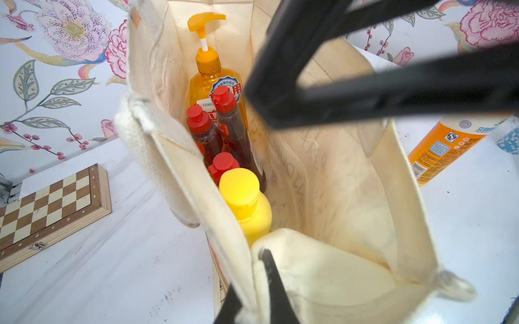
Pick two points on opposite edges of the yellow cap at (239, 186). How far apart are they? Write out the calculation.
Actual span ≈ 3.3 cm
Endpoints: (230, 170), (255, 213)
Span in pixels = √((255 − 230)² + (213 − 170)²) = 50 px
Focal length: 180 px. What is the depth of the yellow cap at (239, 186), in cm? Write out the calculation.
Depth = focal length × actual span ÷ span in pixels = 180 × 3.3 ÷ 50 = 11.9 cm
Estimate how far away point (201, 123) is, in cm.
23.0
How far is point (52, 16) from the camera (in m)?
0.35
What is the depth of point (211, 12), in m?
0.25
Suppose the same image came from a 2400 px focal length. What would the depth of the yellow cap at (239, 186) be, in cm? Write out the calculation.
Depth = focal length × actual span ÷ span in pixels = 2400 × 3.3 ÷ 50 = 158.4 cm
